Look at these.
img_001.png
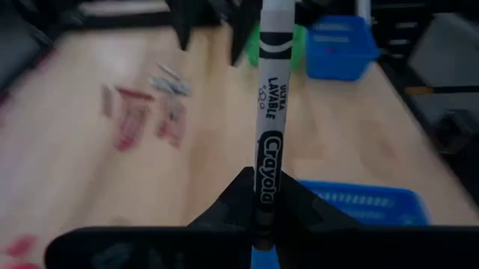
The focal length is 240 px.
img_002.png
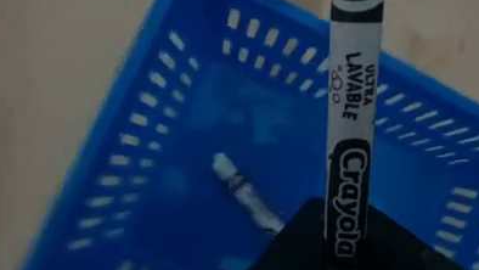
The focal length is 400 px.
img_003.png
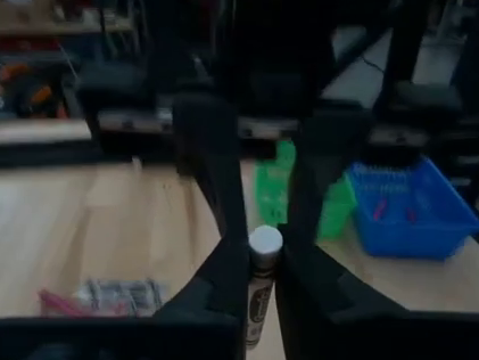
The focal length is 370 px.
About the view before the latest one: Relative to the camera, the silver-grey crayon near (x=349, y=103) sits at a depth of 6 centimeters.
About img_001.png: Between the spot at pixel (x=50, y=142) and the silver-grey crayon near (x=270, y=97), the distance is 44 centimeters.
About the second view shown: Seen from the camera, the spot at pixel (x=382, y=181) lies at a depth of 17 centimeters.
